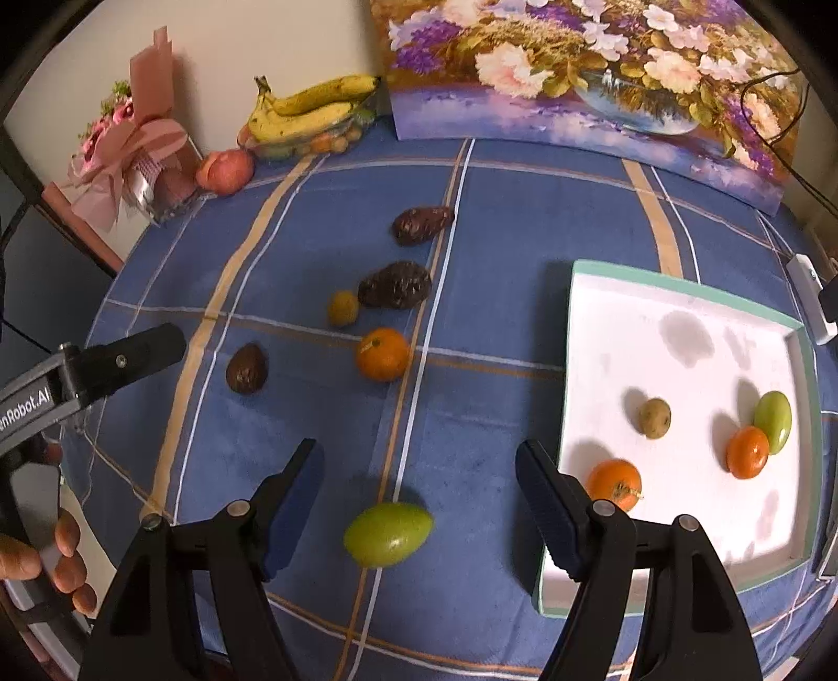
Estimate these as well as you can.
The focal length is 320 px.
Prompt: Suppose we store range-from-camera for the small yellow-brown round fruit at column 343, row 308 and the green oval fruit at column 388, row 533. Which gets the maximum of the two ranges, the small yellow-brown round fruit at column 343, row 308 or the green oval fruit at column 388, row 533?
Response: the small yellow-brown round fruit

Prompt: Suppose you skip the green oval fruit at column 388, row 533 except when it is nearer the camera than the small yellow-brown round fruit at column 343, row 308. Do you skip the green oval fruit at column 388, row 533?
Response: no

